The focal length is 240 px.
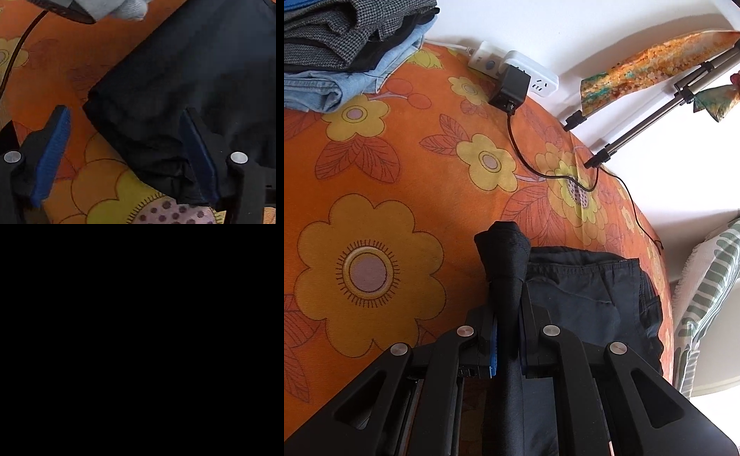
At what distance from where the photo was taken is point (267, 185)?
7.4 centimetres

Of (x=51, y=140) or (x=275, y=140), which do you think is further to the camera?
(x=275, y=140)

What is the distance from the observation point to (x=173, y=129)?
0.151 m

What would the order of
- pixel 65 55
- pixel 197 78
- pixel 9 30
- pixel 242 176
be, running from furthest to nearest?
pixel 9 30 → pixel 65 55 → pixel 197 78 → pixel 242 176

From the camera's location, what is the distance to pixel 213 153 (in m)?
0.087

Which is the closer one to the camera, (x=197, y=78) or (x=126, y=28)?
(x=197, y=78)

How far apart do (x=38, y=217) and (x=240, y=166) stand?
0.413 feet

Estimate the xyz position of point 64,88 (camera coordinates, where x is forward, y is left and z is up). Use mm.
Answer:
(187, 60, 18)

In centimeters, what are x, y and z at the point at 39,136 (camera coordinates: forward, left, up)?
(9.1, 3.9, -1.1)

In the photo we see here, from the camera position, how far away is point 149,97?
0.153 meters

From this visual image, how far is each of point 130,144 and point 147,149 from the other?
1.1 centimetres

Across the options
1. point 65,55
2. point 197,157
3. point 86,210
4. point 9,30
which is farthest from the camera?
point 9,30

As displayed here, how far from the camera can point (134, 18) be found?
0.140m

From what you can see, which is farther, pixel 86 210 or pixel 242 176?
pixel 86 210

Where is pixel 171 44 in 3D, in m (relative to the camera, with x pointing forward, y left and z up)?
(0.161, -0.024, 0.047)

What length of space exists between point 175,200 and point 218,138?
7.0 centimetres

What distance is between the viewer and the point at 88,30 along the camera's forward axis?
221 millimetres

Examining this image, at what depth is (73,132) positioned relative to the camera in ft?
0.550

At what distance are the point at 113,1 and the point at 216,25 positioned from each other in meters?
0.102

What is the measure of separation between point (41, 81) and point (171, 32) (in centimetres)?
11.5

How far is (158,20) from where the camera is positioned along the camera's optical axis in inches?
9.14

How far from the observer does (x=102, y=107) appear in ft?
0.482

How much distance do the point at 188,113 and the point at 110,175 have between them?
0.074 metres
